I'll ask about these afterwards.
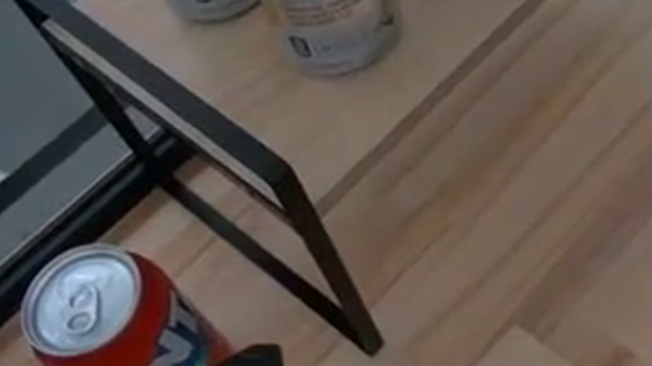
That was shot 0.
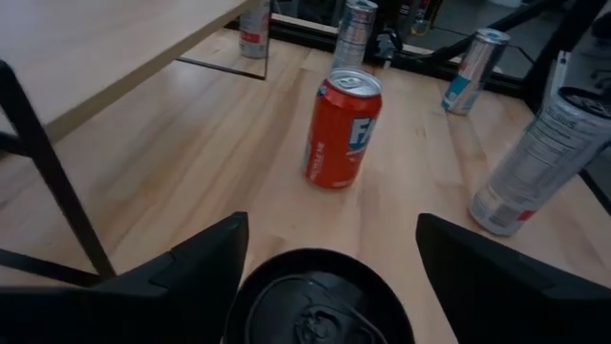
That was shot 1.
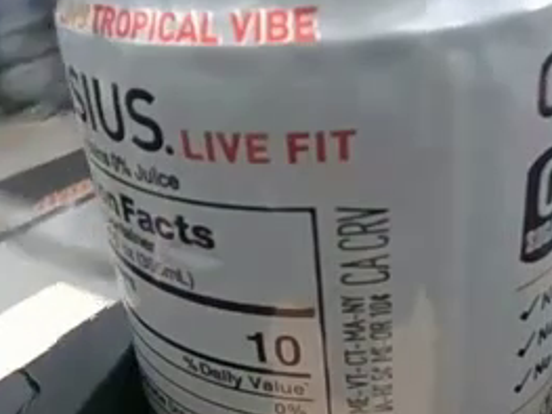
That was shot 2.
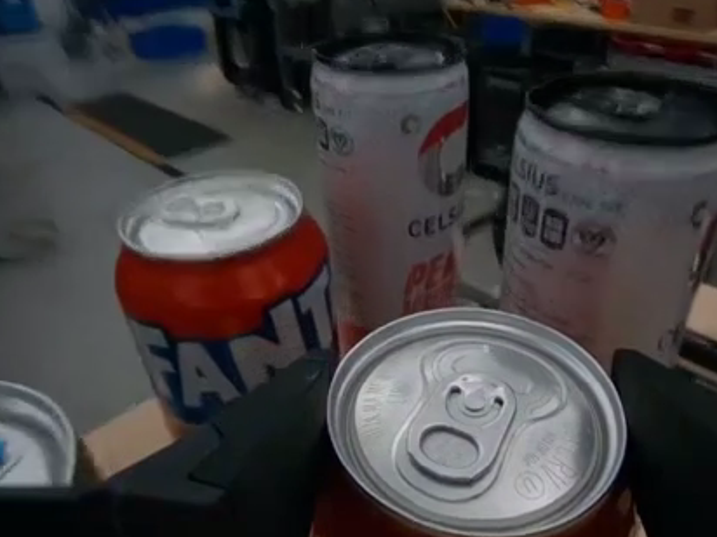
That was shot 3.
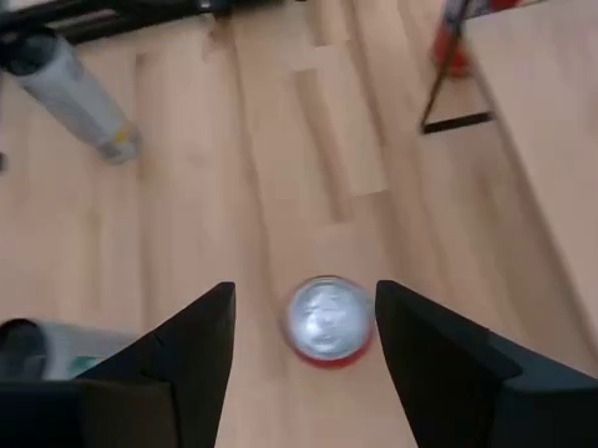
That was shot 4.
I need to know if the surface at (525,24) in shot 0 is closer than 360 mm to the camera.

No.

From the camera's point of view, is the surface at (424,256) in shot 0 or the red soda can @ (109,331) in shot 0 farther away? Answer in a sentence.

Comparing the red soda can @ (109,331) in shot 0 with the surface at (424,256) in shot 0, the object at greater depth is the surface at (424,256) in shot 0.

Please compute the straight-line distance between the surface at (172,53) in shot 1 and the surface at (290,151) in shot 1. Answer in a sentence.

The estimated distance from the surface at (290,151) in shot 1 to the surface at (172,53) in shot 1 is 194 mm.

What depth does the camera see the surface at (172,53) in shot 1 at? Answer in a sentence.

From the lens, the surface at (172,53) in shot 1 is about 237 mm away.

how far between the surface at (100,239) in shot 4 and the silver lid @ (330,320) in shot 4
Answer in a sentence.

Taking depth into account, the surface at (100,239) in shot 4 and the silver lid @ (330,320) in shot 4 are 297 mm apart.

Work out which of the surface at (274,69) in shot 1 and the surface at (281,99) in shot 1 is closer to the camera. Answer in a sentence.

Of the surface at (274,69) in shot 1 and the surface at (281,99) in shot 1, the camera is closer to the surface at (281,99) in shot 1.

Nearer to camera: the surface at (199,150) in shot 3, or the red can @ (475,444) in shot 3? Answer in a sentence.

Comparing the surface at (199,150) in shot 3 and the red can @ (475,444) in shot 3, the smaller distance from the camera belongs to the red can @ (475,444) in shot 3.

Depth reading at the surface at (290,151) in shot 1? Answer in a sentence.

From where the picture was taken, the surface at (290,151) in shot 1 is about 400 mm away.

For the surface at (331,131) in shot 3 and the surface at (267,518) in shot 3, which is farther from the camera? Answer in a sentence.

Between the surface at (331,131) in shot 3 and the surface at (267,518) in shot 3, the one lying at greater depth is the surface at (331,131) in shot 3.

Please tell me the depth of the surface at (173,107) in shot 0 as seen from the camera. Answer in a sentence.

The distance between the lens and the surface at (173,107) in shot 0 is 320 mm.

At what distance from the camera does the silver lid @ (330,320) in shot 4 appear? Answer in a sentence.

As far as I can tell, the silver lid @ (330,320) in shot 4 is 268 mm from the camera.

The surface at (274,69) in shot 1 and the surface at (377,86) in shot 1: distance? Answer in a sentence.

The straight-line distance between the surface at (274,69) in shot 1 and the surface at (377,86) in shot 1 is 328 mm.

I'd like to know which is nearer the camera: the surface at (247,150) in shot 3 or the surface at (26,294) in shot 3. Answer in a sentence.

Between the surface at (247,150) in shot 3 and the surface at (26,294) in shot 3, the lens is nearest to the surface at (26,294) in shot 3.

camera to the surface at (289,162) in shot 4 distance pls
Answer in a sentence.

The distance between the lens and the surface at (289,162) in shot 4 is 449 mm.

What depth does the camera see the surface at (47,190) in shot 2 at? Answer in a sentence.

The distance from the camera to the surface at (47,190) in shot 2 is 3158 mm.

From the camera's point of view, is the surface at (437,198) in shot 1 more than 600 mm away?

No.

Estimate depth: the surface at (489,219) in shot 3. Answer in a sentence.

The distance from the camera to the surface at (489,219) in shot 3 is 2395 mm.

